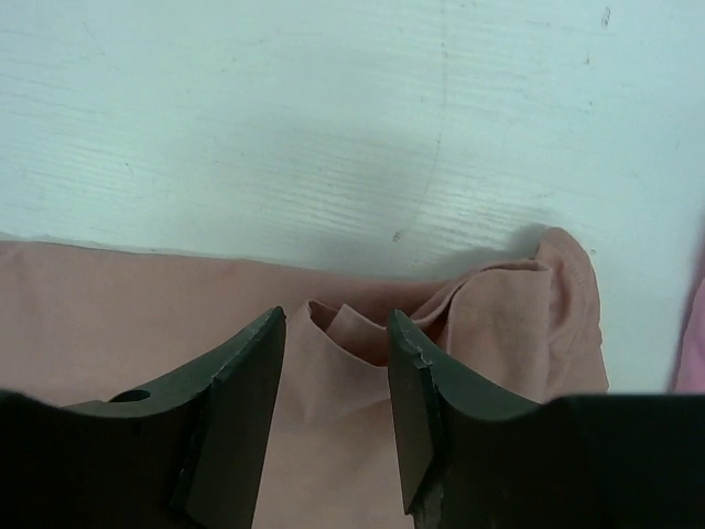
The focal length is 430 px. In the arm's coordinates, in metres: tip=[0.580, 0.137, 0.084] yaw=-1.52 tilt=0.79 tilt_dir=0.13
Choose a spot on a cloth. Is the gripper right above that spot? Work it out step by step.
Cloth: at (96, 322)
Going straight down, the gripper lands at: (349, 293)
Gap right in the image ≈ -0.131 m
Gap up in the image ≈ -0.019 m
Image right, in the arm's axes = (cos(yaw), sin(yaw)) = (cos(-1.52), sin(-1.52)) = (0.051, -0.999)
Image up, in the arm's axes = (-sin(yaw), cos(yaw)) = (0.999, 0.051)
Move = gap right · image right + gap up · image up = -0.131 · (0.051, -0.999) + (-0.019) · (0.999, 0.051) = (-0.026, 0.130) m
New position = tip + move = (0.580, 0.137) + (-0.026, 0.130) = (0.554, 0.267) m
Length of the move = √((-0.026)² + 0.130²) = 0.133 m
Lined up (within 0.02 m)? 0.133 ≥ 0.02, so no
